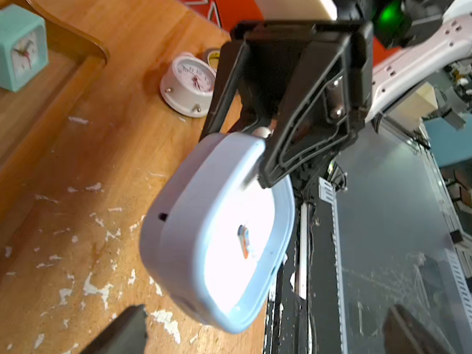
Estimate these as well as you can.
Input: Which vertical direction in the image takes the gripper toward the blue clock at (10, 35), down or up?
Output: up
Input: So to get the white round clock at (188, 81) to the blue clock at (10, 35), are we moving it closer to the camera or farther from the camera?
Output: closer
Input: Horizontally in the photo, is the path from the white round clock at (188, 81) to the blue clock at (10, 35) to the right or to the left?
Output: left
